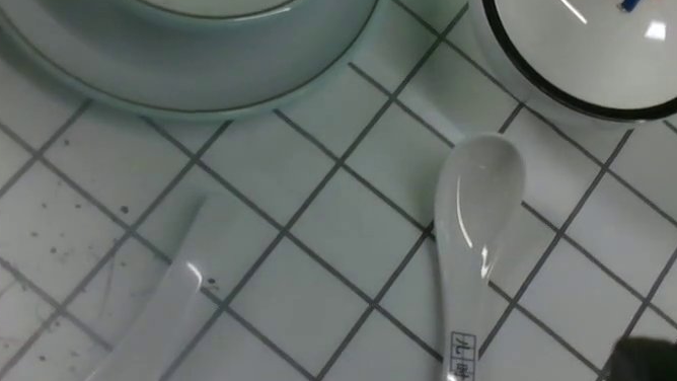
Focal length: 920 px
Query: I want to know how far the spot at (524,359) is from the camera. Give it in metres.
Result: It's about 0.400 metres away.
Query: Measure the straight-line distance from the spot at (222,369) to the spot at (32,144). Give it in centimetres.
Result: Roughly 11.7 centimetres.
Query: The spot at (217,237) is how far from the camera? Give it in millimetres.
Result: It's about 376 millimetres away.
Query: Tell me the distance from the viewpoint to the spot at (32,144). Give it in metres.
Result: 0.366 metres from the camera.
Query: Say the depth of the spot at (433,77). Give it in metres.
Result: Depth: 0.421 metres.
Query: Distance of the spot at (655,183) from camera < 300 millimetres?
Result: no
